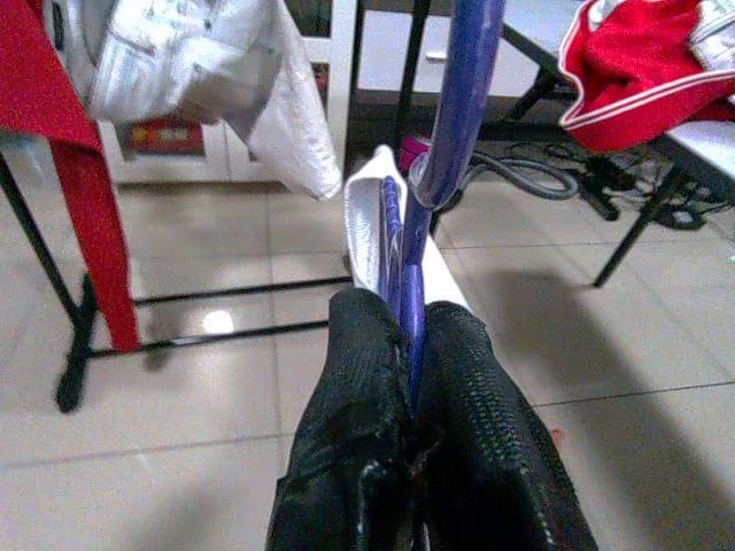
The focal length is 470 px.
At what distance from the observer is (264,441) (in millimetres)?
863

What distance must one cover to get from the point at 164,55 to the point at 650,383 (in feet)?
3.718

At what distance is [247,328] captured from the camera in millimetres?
1052

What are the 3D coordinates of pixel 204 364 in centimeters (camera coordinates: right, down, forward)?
(-33.7, 20.2, 97.2)

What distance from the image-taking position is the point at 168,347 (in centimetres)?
98.9

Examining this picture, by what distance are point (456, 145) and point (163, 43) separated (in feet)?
2.176

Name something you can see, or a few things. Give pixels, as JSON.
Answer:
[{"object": "purple hanger", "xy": [442, 148]}]

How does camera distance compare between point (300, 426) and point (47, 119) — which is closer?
point (300, 426)

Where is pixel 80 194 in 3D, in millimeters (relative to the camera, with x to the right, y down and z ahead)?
(-408, -106, 663)

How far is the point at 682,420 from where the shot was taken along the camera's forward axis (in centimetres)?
96.5

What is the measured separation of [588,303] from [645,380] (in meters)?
0.243

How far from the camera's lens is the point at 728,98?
419 millimetres

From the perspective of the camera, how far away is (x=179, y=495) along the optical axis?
78.2 cm

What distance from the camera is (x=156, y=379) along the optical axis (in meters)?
0.936

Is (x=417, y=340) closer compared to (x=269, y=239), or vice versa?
(x=417, y=340)

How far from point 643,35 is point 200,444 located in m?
0.897

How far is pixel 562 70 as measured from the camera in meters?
0.463

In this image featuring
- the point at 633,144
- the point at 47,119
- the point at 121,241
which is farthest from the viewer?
the point at 121,241
